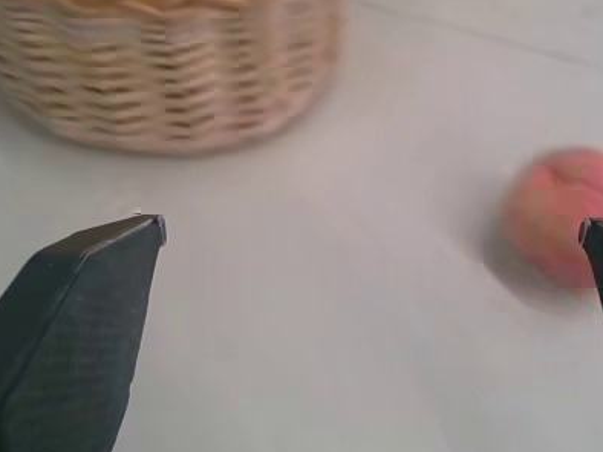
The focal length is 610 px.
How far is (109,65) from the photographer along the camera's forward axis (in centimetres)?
26.5

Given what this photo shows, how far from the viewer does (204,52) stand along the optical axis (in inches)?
10.49

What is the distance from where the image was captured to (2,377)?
0.059m

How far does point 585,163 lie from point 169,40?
19.1 centimetres

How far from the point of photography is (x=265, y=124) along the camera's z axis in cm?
32.0

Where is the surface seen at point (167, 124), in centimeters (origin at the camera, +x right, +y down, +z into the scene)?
(-6.5, -4.9, 29.5)

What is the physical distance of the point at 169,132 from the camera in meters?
0.299

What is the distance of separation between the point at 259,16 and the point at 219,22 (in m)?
0.021

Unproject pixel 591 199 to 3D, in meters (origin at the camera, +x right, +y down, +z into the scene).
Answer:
(0.129, -0.012, 0.263)

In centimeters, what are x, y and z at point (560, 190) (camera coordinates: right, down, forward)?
(11.8, -1.6, 26.9)

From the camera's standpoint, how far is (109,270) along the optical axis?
8.1cm

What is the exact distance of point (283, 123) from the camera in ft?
1.091

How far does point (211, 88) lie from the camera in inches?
11.19

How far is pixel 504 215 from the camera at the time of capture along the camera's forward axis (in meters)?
0.298
